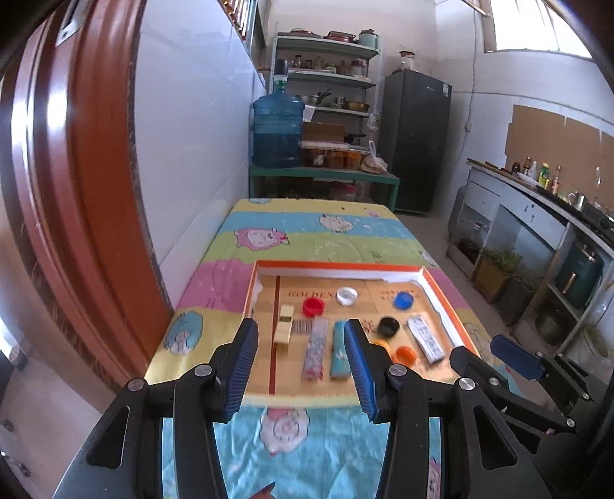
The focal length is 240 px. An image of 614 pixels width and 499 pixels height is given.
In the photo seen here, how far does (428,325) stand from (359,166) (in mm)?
1122

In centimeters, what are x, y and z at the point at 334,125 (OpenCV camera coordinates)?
(17.7, -76.9, 116.2)

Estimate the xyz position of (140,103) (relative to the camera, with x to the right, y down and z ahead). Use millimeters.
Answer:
(-180, -176, 171)

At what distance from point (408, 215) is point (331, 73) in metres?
1.62

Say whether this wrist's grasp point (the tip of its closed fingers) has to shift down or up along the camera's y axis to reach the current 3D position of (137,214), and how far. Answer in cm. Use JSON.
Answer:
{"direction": "up", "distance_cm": 8.9}

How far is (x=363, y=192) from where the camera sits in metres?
2.31

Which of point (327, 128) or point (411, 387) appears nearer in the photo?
point (411, 387)

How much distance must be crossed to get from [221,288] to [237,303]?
4.5 centimetres

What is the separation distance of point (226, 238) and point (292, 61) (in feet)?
7.53

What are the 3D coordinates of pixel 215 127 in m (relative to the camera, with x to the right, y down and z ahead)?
(-0.210, -0.326, 0.474)

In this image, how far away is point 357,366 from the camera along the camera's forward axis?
0.303 feet

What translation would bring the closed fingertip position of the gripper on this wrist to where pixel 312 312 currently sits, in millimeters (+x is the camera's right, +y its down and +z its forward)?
(13, 32, 185)

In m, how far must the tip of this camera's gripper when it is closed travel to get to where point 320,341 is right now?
0.15

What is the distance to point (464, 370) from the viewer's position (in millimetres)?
116

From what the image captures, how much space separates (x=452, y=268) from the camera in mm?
1455

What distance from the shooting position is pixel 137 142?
0.623ft

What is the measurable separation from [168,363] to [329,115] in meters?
2.49

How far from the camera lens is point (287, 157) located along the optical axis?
1142mm

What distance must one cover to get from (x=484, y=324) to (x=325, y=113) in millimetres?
2276

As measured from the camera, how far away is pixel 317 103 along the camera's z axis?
1.86 metres

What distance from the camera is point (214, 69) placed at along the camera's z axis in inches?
14.64

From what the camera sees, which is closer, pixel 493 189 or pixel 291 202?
pixel 291 202

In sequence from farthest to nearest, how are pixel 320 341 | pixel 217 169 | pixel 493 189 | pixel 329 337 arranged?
1. pixel 493 189
2. pixel 217 169
3. pixel 329 337
4. pixel 320 341

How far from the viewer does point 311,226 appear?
0.58 metres

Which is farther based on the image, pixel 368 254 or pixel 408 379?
pixel 368 254

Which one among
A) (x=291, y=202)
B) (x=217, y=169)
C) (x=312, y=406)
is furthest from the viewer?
(x=291, y=202)

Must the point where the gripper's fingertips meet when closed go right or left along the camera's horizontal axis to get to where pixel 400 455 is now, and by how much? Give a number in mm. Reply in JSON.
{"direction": "right", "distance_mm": 25}
